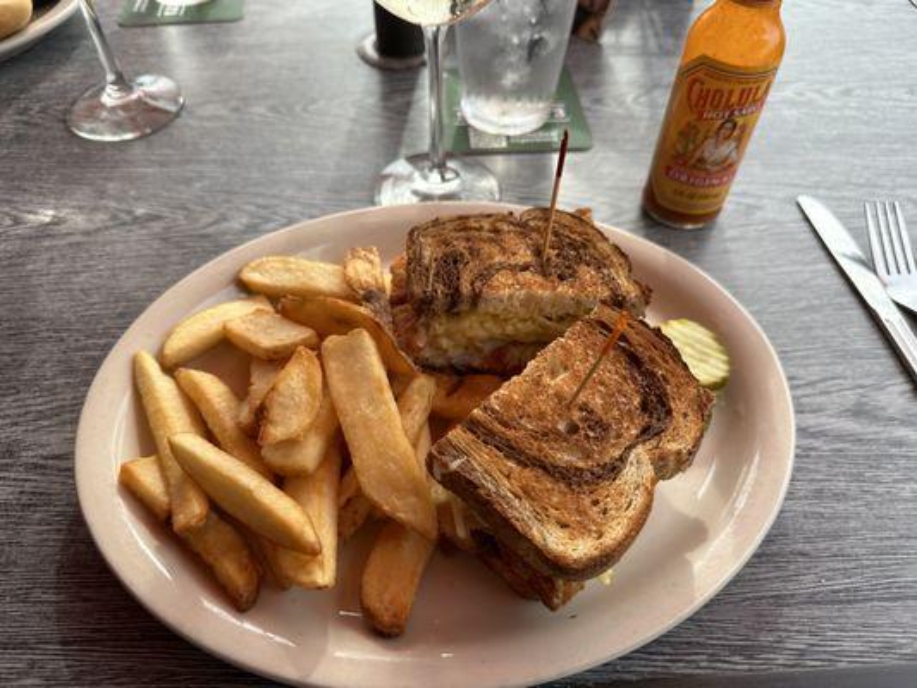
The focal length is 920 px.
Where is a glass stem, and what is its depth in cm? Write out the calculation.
Location: (436, 93)
Opposite edges: (434, 24), (441, 179)
Size in pixels = sqrt((441 - 434)^2 + (179 - 24)^2) = 155 px
Actual size: about 8.3 cm
Depth = focal length * actual size / size in pixels = 920 * 8.3 / 155 = 49.3 cm
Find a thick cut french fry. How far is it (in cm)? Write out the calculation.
Location: (375, 432)
Opposite edges: (338, 336), (430, 539)
Size in pixels = sqrt((430 - 338)^2 + (539 - 336)^2) = 223 px
Actual size: about 9.2 cm
Depth = focal length * actual size / size in pixels = 920 * 9.2 / 223 = 38.0 cm
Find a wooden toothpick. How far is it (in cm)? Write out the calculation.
Location: (554, 195)
Opposite edges: (544, 262), (566, 129)
Size in pixels = sqrt((566 - 544)^2 + (262 - 129)^2) = 135 px
Actual size: about 5.9 cm
Depth = focal length * actual size / size in pixels = 920 * 5.9 / 135 = 40.2 cm
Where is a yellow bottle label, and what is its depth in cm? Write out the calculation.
Location: (706, 133)
Opposite edges: (675, 210), (733, 67)
Size in pixels = sqrt((733 - 675)^2 + (210 - 67)^2) = 154 px
Actual size: about 8.1 cm
Depth = focal length * actual size / size in pixels = 920 * 8.1 / 154 = 48.4 cm
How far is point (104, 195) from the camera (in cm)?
56.0
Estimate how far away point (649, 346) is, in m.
0.420
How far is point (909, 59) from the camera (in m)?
0.681
